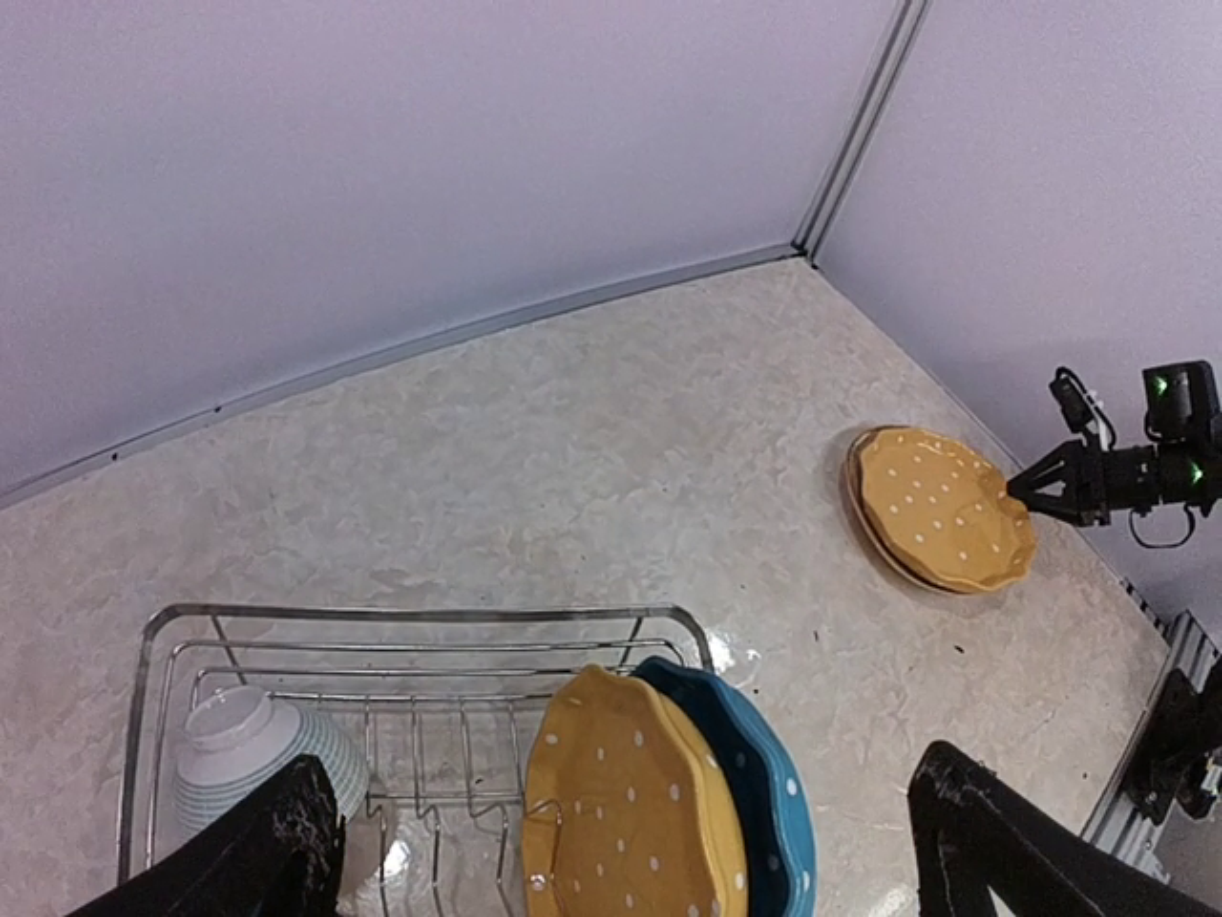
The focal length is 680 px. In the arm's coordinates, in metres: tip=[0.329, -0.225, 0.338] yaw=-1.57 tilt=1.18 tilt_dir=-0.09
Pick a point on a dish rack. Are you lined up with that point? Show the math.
Dish rack: at (443, 692)
Going straight down, the gripper lands at: (498, 904)
Gap right in the picture ~ -0.044 m
Gap up in the picture ~ 0.136 m
Picture right, in the arm's axes = (cos(yaw), sin(yaw)) = (cos(-1.57), sin(-1.57)) = (0.001, -1.000)
Picture up, in the arm's axes = (-sin(yaw), cos(yaw)) = (1.000, 0.001)
Move = gap right * picture right + gap up * picture up = -0.044 * (0.001, -1.000) + 0.136 * (1.000, 0.001) = (0.136, 0.044) m
New position = tip + move = (0.329, -0.225) + (0.136, 0.044) = (0.465, -0.181) m
Length of the move = sqrt(0.136**2 + 0.044**2) = 0.143 m
Lined up (within 0.02 m)? 0.143 >= 0.02, so no
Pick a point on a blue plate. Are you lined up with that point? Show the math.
Blue plate: at (760, 774)
Going straight down, the gripper lands at: (498, 904)
Gap right in the picture ~ 0.085 m
Gap up in the picture ~ 0.039 m
Picture right, in the arm's axes = (cos(yaw), sin(yaw)) = (cos(-1.57), sin(-1.57)) = (0.001, -1.000)
Picture up, in the arm's axes = (-sin(yaw), cos(yaw)) = (1.000, 0.001)
Move = gap right * picture right + gap up * picture up = 0.085 * (0.001, -1.000) + 0.039 * (1.000, 0.001) = (0.039, -0.085) m
New position = tip + move = (0.329, -0.225) + (0.039, -0.085) = (0.368, -0.310) m
Length of the move = sqrt(0.039**2 + (-0.085)**2) = 0.094 m
Lined up (within 0.02 m)? 0.094 >= 0.02, so no
